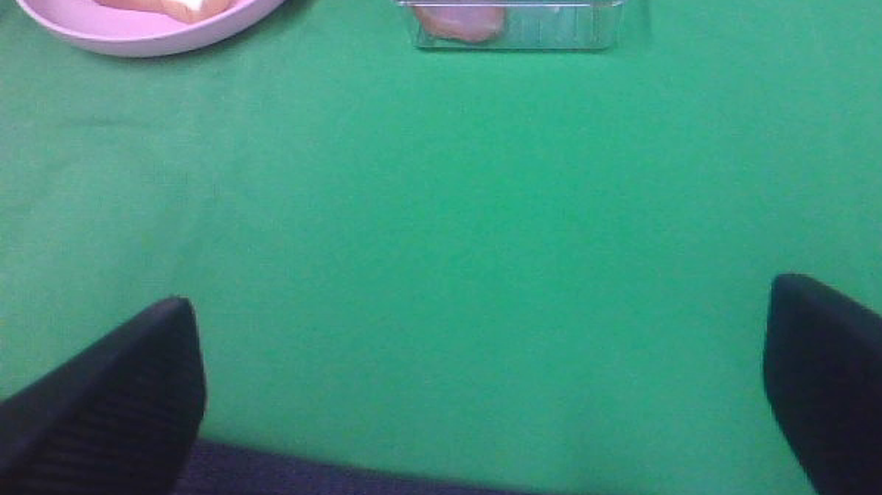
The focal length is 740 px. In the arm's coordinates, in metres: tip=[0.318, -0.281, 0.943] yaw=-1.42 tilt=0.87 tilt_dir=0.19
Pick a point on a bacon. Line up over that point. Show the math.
Bacon: pixel (469, 24)
Where the gripper would land: (487, 472)
Gap right in the image ≈ -0.005 m
Gap up in the image ≈ 0.236 m
Image right, in the arm's axes = (cos(yaw), sin(yaw)) = (cos(-1.42), sin(-1.42)) = (0.150, -0.989)
Image up, in the arm's axes = (-sin(yaw), cos(yaw)) = (0.989, 0.150)
Move = gap right · image right + gap up · image up = -0.005 · (0.150, -0.989) + 0.236 · (0.989, 0.150) = (0.233, 0.040) m
Goal = tip + move = (0.318, -0.281) + (0.233, 0.040) = (0.551, -0.241) m
Length of the move = √(0.233² + 0.040²) = 0.236 m
Lined up to begin with (within 0.02 m)? 0.236 ≥ 0.02, so no
